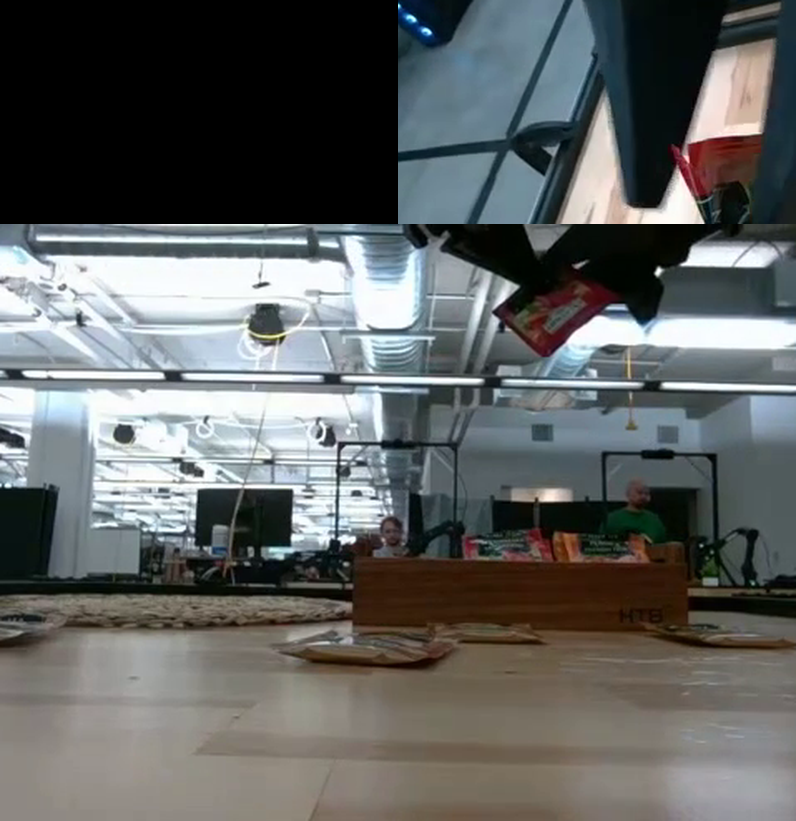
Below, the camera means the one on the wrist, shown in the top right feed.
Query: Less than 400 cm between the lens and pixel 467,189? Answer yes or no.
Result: Yes
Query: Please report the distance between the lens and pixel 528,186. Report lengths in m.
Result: 2.073 m
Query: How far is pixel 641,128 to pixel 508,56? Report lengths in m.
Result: 2.913 m
